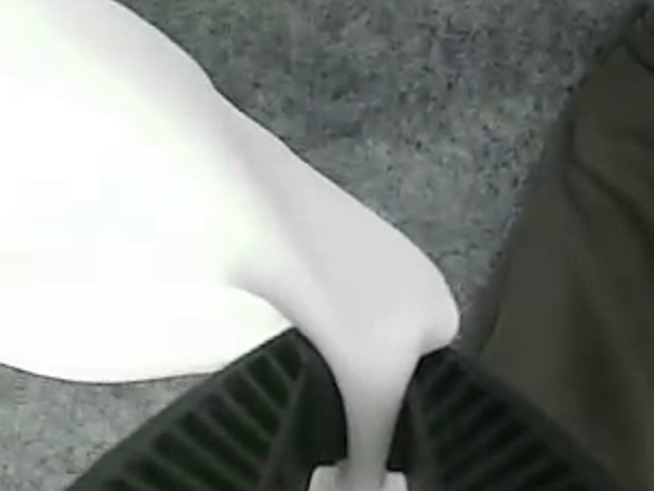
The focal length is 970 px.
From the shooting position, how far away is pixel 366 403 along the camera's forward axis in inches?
4.94

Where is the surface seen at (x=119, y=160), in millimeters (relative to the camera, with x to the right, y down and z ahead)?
(-31, -13, 150)

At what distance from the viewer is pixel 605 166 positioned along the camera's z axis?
0.242 metres

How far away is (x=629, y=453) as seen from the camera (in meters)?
0.251

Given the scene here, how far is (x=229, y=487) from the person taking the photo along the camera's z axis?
10.0 centimetres

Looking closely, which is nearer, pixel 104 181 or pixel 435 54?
pixel 104 181

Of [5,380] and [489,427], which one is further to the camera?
[5,380]

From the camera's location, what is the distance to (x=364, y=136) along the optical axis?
9.97 inches

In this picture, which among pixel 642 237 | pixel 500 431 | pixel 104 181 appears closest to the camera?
pixel 500 431

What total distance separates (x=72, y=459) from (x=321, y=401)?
0.163 metres

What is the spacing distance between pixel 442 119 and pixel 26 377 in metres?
0.126

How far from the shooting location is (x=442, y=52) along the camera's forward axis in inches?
9.85

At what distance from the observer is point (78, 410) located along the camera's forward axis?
26.4 centimetres

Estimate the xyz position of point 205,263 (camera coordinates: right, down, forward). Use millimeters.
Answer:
(-18, 3, 150)

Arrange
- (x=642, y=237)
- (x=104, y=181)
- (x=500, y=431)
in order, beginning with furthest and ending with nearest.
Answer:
(x=642, y=237), (x=104, y=181), (x=500, y=431)

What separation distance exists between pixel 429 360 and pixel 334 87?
13.8 cm

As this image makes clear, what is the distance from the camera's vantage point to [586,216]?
24.5cm

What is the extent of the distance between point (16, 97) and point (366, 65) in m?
0.116

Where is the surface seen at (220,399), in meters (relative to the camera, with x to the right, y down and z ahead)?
(-0.012, 0.017, 0.112)

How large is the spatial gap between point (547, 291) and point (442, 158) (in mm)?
45

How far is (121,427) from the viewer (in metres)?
0.265

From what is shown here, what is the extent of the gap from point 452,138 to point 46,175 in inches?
4.92

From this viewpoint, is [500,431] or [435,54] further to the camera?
[435,54]
